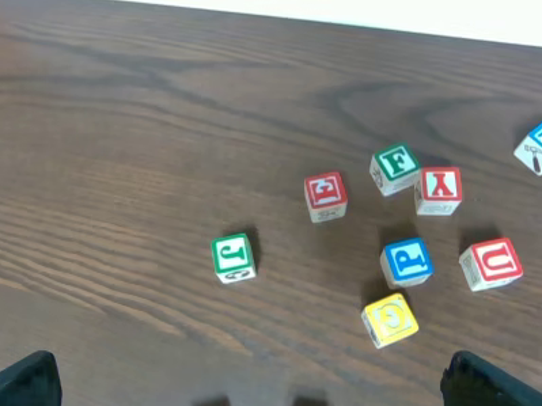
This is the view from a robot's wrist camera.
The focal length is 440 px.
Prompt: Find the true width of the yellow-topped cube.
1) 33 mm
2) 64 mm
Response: 1

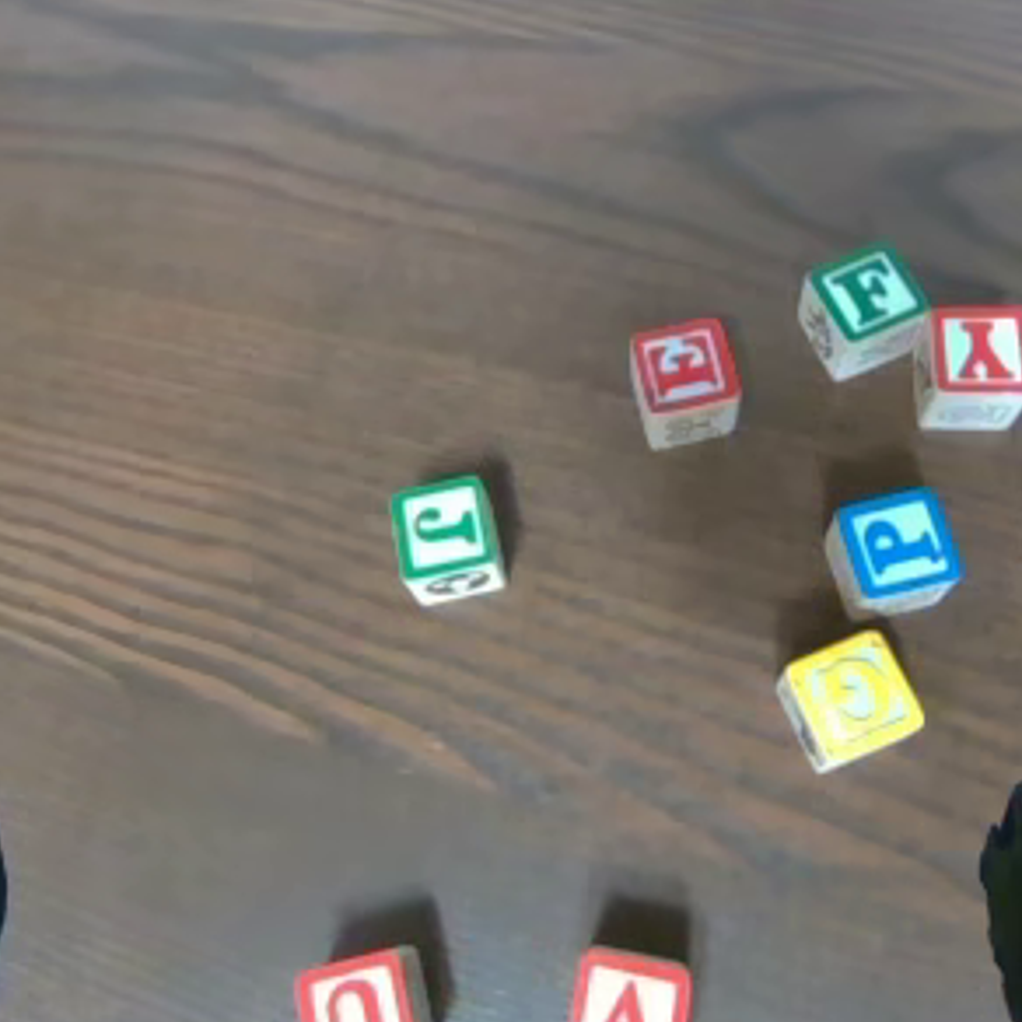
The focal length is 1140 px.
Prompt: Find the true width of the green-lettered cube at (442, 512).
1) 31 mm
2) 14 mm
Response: 1

